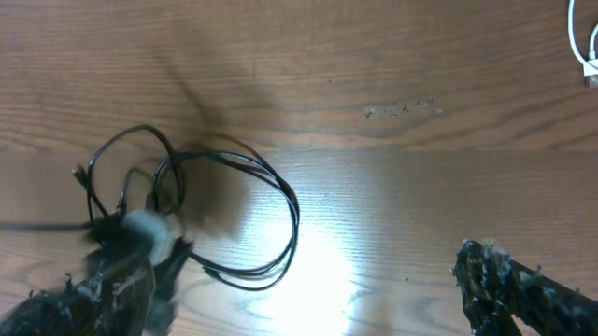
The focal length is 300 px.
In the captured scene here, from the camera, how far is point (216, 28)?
1.170ft

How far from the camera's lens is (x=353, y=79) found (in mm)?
336

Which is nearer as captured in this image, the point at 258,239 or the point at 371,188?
the point at 371,188

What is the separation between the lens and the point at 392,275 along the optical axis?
372 mm

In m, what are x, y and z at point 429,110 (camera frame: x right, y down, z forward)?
(0.144, -0.061, 0.326)

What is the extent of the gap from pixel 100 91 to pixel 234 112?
196mm

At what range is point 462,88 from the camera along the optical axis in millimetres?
315

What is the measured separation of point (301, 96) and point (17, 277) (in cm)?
57.4

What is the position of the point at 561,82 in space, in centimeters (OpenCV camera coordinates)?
(26.1, -8.3, 29.6)

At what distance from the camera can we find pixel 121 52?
0.388 m

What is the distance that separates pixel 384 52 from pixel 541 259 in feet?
0.940

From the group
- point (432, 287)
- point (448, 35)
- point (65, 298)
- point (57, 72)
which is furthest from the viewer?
point (57, 72)

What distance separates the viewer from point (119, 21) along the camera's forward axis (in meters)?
0.381

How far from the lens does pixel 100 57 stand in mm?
396

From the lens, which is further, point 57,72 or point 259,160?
point 57,72

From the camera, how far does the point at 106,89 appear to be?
403 mm

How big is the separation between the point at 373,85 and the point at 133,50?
30.3cm

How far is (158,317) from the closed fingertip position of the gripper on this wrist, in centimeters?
26.0

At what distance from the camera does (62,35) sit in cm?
40.2

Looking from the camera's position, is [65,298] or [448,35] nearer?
[65,298]

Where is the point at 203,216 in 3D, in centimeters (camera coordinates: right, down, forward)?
(-12.6, 6.7, 41.1)

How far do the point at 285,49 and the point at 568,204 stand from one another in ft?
1.139

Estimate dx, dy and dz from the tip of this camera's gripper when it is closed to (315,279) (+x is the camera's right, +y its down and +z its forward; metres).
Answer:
(0.025, 0.112, 0.300)

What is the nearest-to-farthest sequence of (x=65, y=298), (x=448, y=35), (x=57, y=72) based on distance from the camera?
(x=65, y=298), (x=448, y=35), (x=57, y=72)

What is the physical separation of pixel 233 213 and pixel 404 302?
244 millimetres

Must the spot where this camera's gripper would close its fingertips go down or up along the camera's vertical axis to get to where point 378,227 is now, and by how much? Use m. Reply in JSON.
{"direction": "down", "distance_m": 0.038}

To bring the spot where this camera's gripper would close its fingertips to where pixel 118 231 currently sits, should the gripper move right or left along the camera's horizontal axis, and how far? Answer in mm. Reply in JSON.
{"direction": "left", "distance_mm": 159}
